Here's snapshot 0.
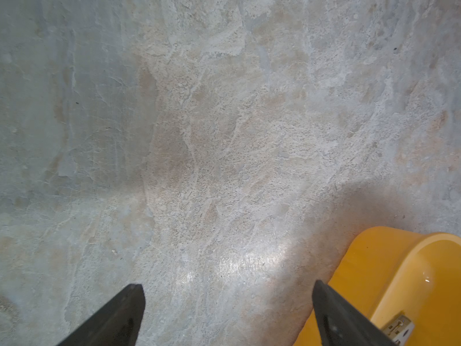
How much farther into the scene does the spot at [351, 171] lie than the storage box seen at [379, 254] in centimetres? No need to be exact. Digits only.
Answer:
4
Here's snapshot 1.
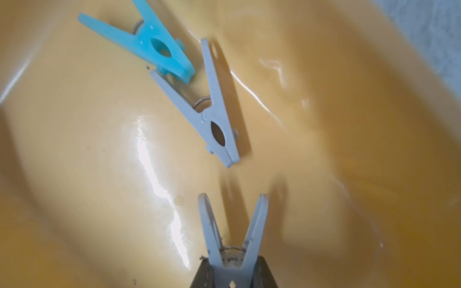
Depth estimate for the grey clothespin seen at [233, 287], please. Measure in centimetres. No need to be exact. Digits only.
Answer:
8
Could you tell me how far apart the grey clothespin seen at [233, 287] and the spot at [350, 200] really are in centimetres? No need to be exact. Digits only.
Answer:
7
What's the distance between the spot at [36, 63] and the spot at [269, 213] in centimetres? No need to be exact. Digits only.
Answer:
15
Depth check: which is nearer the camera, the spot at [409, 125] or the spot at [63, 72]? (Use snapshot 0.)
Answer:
spot at [63, 72]
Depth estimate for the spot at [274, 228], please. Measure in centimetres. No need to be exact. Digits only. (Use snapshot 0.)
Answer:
20
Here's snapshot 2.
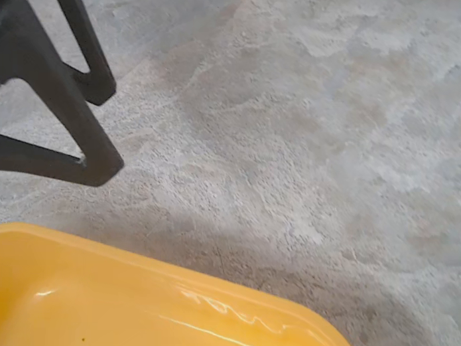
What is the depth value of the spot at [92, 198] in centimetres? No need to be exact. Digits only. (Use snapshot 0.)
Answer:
17
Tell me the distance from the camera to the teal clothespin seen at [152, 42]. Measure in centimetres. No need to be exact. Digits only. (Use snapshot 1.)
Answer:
10
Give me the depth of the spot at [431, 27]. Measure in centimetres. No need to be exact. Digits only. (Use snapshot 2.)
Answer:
32
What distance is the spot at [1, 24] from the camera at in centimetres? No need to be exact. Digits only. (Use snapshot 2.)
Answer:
14
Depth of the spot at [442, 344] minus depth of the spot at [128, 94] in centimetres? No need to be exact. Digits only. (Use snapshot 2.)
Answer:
-14
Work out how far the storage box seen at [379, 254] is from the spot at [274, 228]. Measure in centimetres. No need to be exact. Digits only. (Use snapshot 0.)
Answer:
10
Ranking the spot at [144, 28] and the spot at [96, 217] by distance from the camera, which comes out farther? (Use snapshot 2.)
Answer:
spot at [144, 28]
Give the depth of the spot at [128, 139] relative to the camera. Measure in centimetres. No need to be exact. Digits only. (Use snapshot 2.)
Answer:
35
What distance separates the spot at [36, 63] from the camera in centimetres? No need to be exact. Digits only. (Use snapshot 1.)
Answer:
11
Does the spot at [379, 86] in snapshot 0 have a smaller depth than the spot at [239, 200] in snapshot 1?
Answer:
no
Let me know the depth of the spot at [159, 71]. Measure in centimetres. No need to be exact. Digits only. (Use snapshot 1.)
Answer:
10
